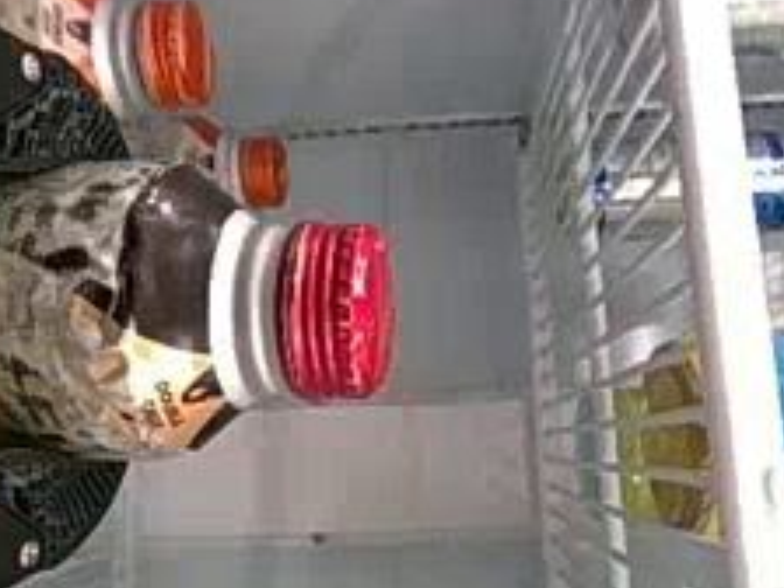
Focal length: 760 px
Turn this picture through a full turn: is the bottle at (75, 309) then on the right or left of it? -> Left.
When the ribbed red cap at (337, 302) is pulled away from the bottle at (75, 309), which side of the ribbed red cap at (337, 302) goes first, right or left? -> Right.
